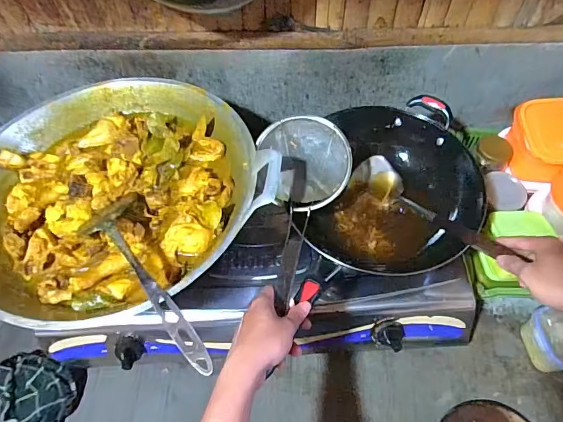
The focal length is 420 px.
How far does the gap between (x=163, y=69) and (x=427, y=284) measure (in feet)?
1.995

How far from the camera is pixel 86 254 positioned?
1.988ft

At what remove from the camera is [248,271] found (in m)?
0.693

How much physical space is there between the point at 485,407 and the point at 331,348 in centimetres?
26.6

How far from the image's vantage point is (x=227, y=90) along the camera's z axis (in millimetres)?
823

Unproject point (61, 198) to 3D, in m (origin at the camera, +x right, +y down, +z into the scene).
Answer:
(-0.331, -0.020, 0.651)

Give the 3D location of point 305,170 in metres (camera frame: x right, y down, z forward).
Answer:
(0.038, -0.064, 0.650)

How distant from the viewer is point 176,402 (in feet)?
2.329

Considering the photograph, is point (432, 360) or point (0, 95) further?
point (0, 95)

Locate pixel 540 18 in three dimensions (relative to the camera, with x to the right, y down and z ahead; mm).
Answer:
(443, -329, 689)

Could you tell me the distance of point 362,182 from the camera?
2.324ft

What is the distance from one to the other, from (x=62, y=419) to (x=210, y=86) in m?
0.626

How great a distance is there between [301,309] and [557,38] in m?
0.667

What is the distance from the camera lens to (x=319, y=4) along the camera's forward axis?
67.8 centimetres

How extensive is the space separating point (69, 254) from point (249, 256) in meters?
0.263

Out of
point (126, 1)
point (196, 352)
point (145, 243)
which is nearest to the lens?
point (196, 352)

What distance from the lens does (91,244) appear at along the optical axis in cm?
62.4

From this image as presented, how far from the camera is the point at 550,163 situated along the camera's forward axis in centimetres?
71.4

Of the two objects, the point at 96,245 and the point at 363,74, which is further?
the point at 363,74

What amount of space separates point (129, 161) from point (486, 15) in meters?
0.638

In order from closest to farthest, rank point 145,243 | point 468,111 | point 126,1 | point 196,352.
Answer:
point 196,352
point 145,243
point 126,1
point 468,111

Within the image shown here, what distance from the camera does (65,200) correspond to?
0.650 meters

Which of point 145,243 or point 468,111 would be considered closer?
point 145,243
